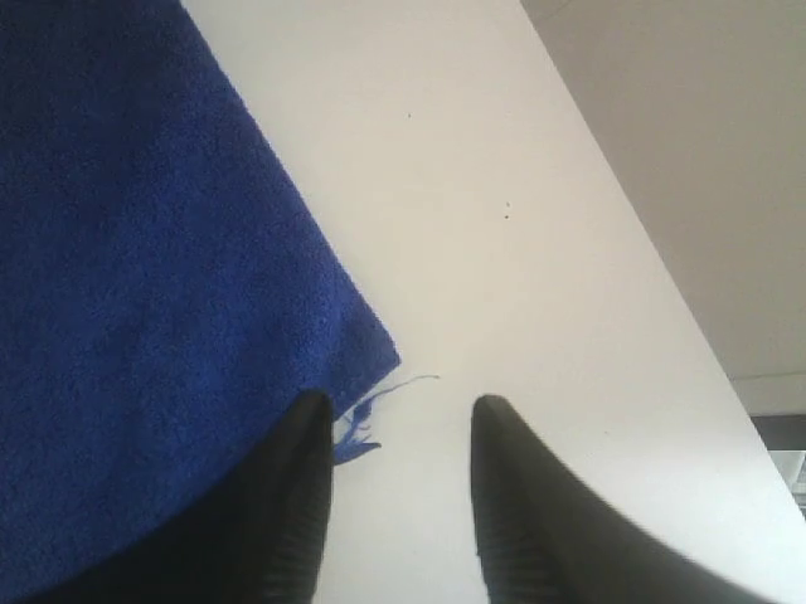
Q: Robot, is the blue towel at 178,295 under 4.1 cm from your finger tips?
A: no
